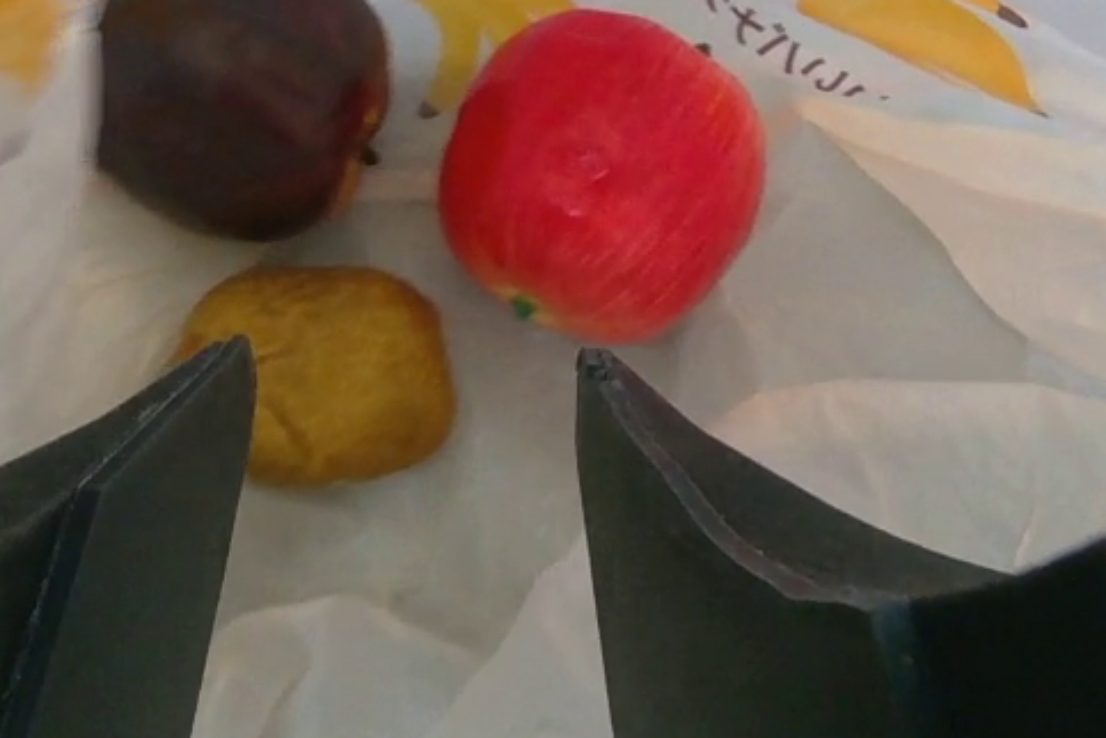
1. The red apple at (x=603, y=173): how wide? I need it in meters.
0.074
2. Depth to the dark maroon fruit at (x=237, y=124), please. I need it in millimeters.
223
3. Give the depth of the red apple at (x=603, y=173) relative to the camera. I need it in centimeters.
21.9
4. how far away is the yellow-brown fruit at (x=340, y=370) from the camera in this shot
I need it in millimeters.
237
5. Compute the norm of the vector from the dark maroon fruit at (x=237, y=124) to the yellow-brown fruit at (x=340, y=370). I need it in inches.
2.5
